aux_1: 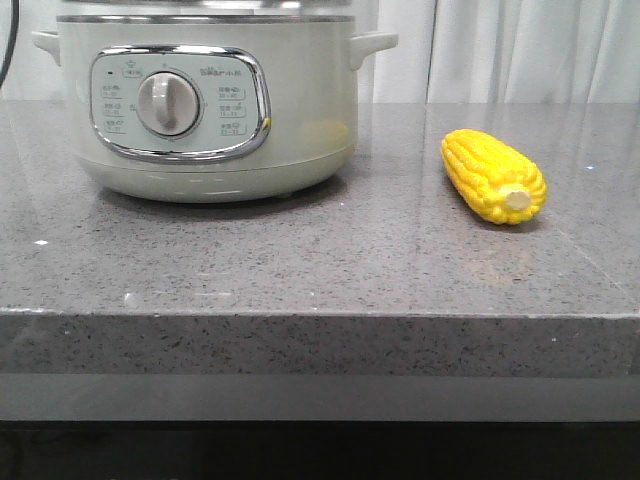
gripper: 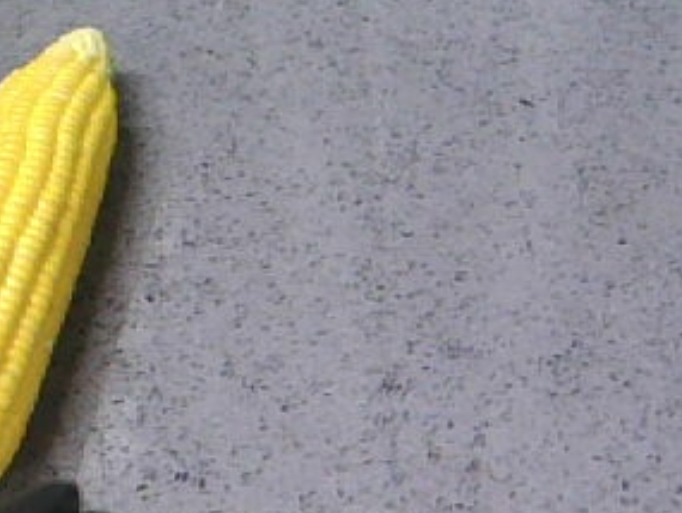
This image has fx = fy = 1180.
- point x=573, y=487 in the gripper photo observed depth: 31.7 cm
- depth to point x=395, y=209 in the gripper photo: 39.2 cm
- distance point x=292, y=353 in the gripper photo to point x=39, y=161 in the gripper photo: 9.4 cm
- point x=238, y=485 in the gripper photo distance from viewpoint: 32.6 cm
